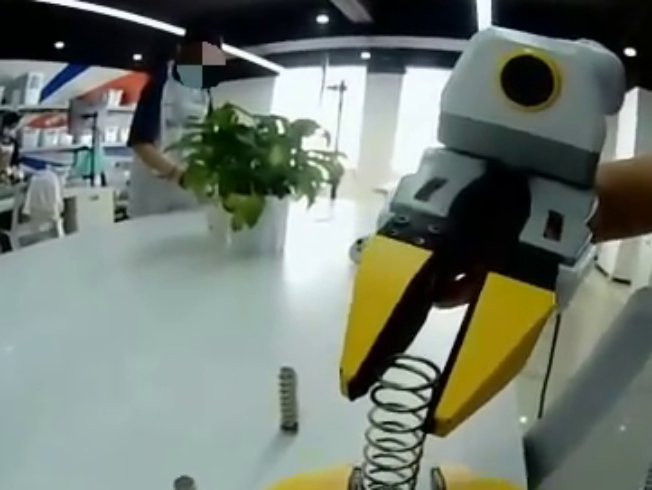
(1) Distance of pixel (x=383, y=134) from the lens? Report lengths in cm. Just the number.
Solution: 512
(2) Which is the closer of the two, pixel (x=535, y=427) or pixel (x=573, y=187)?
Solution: pixel (x=573, y=187)
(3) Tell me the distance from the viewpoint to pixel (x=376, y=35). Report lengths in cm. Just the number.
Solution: 469
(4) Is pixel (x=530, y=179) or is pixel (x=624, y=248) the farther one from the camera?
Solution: pixel (x=624, y=248)
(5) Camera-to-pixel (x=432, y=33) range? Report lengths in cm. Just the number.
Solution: 445
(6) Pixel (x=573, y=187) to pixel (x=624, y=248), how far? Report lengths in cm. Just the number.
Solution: 467
